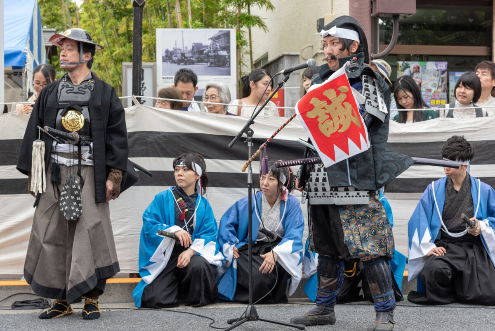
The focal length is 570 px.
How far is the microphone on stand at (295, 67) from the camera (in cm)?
335.5
